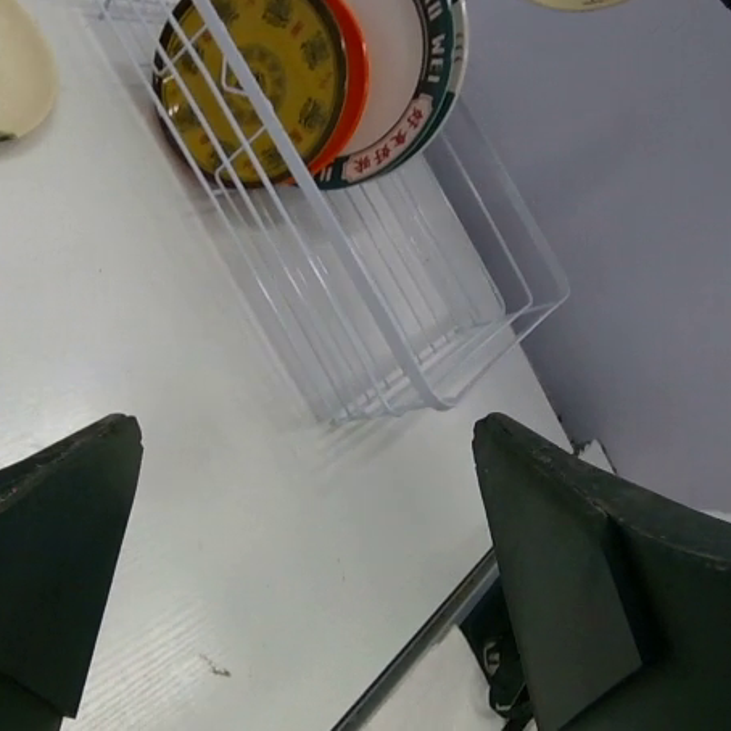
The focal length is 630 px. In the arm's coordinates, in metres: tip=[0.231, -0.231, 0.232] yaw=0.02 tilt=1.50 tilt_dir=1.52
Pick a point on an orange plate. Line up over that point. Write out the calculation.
Orange plate: pixel (346, 21)
Spot straight below the gripper: (5, 588)
Gap right in the image ≈ 0.080 m
Gap up in the image ≈ 0.357 m
Image right, in the arm's axes = (cos(yaw), sin(yaw)) = (cos(0.02), sin(0.02)) = (1.000, 0.020)
Image up, in the arm's axes = (-sin(yaw), cos(yaw)) = (-0.020, 1.000)
Move = gap right · image right + gap up · image up = 0.080 · (1.000, 0.020) + 0.357 · (-0.020, 1.000) = (0.073, 0.359) m
Goal = tip + move = (0.231, -0.231) + (0.073, 0.359) = (0.304, 0.128) m
Length of the move = √(0.073² + 0.359²) = 0.366 m
Lined up before moving (within 0.02 m)? 0.366 ≥ 0.02, so no
